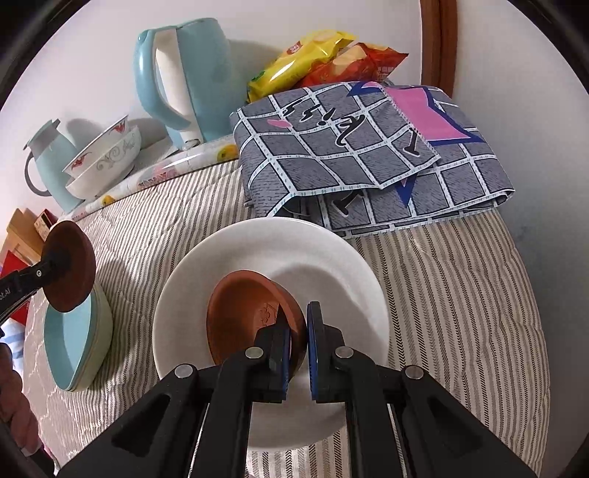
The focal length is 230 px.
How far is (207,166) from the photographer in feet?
0.91

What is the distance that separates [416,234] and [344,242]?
0.10 metres

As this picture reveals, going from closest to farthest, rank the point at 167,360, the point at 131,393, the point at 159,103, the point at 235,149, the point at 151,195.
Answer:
1. the point at 167,360
2. the point at 131,393
3. the point at 159,103
4. the point at 235,149
5. the point at 151,195

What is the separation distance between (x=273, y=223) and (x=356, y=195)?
92mm

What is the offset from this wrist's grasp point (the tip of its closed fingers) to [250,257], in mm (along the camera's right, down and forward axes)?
(-31, -32, 8)

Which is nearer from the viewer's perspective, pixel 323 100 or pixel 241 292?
pixel 241 292

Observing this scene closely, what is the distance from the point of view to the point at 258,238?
0.434 feet

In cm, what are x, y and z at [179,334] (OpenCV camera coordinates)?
(-6.8, 4.8, 11.0)

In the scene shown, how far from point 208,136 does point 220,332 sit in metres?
0.27

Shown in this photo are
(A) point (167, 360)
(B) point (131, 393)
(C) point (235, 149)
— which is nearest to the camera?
(A) point (167, 360)

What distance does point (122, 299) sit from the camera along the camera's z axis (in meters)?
0.19

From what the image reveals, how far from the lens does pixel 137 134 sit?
304mm

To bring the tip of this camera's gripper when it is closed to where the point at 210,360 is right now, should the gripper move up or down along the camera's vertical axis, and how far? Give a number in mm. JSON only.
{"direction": "down", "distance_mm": 30}

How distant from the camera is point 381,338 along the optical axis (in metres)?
0.09

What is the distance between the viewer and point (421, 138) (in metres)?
0.18

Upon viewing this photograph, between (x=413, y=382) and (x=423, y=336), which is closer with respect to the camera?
(x=413, y=382)

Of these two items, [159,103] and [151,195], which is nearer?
[159,103]

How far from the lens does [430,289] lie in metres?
0.15

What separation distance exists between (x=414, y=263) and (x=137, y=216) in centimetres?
33.4

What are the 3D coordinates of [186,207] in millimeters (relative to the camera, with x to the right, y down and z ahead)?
(-133, -51, 241)

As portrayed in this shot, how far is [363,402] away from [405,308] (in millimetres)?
109

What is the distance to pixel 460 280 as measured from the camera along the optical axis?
0.15m

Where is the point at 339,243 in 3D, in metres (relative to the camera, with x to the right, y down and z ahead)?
(0.020, -0.003, 0.114)

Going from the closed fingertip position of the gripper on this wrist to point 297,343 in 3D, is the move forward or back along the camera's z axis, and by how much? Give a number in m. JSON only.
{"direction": "back", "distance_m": 0.032}

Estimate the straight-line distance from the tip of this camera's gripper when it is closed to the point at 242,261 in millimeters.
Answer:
47

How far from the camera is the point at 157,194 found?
0.27 metres

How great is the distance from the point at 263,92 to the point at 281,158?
7.89 inches
